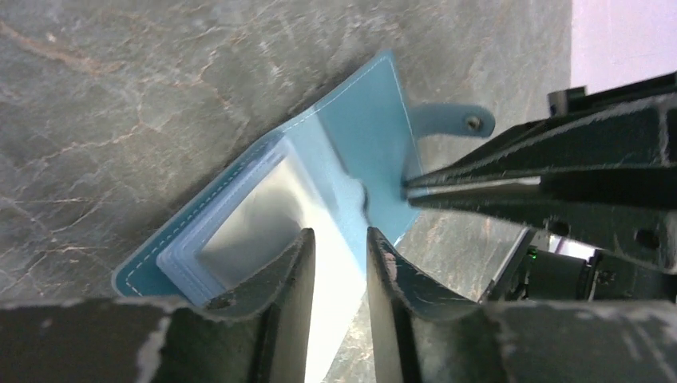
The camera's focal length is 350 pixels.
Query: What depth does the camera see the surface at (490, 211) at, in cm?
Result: 17.0
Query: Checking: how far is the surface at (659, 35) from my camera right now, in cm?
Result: 46.4
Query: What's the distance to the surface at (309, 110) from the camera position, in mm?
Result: 157
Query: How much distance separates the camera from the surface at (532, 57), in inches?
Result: 15.0
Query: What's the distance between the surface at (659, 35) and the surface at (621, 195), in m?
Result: 0.502
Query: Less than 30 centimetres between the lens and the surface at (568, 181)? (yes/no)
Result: Yes.
